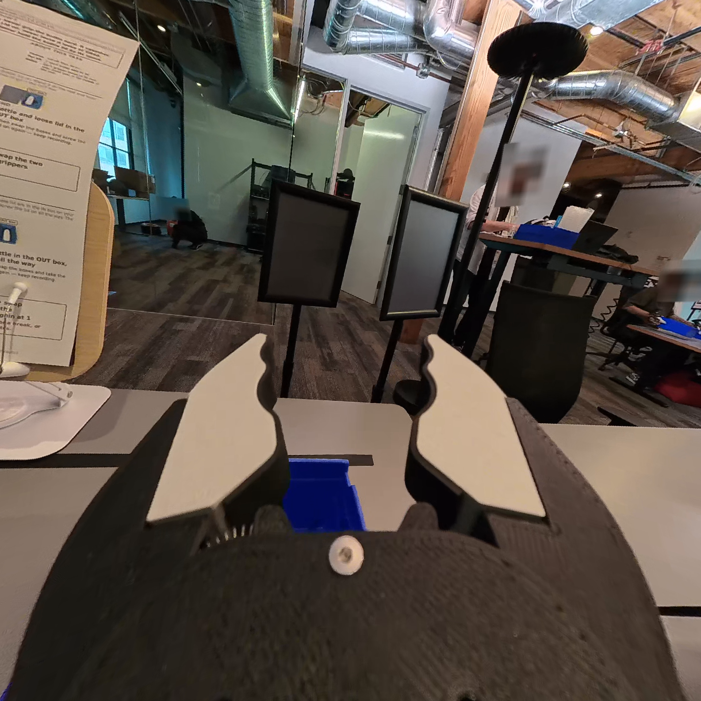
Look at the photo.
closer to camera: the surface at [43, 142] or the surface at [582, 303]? The surface at [43, 142].
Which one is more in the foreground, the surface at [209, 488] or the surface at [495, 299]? The surface at [209, 488].
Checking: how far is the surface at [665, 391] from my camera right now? Roughly 318.8 centimetres.
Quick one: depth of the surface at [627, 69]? Roughly 317.8 centimetres.
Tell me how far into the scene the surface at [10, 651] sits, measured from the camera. Roughly 22.8 centimetres.
